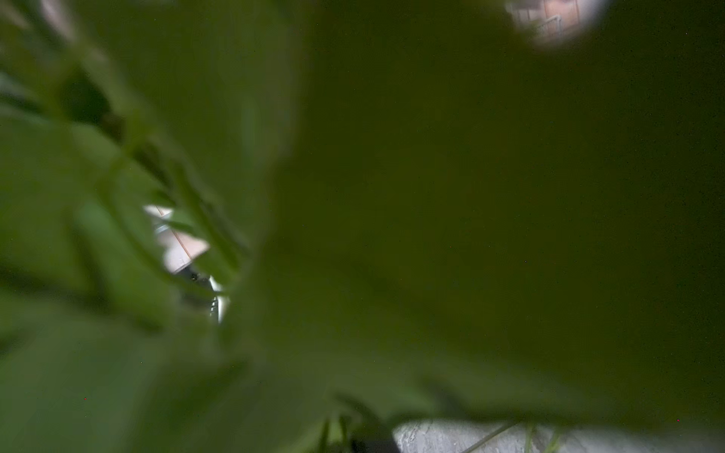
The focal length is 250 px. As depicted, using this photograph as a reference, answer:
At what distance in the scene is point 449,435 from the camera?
1.189 ft
